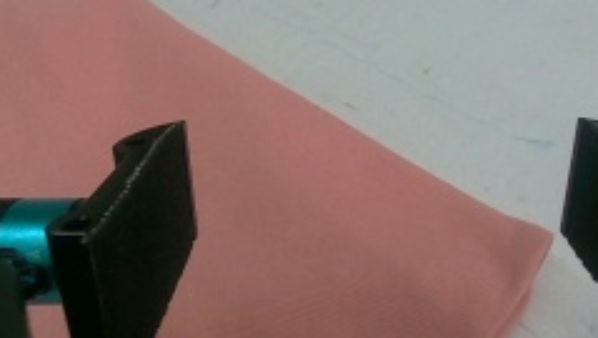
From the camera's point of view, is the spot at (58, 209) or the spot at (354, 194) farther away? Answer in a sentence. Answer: Depth comparison of the spot at (354, 194) and the spot at (58, 209): the farther is the spot at (354, 194).
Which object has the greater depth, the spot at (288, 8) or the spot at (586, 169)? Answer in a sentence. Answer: Of the spot at (288, 8) and the spot at (586, 169), the one sitting further away is the spot at (288, 8).
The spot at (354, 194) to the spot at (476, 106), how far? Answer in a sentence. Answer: A straight line from the spot at (354, 194) to the spot at (476, 106) would be 6.6cm long.
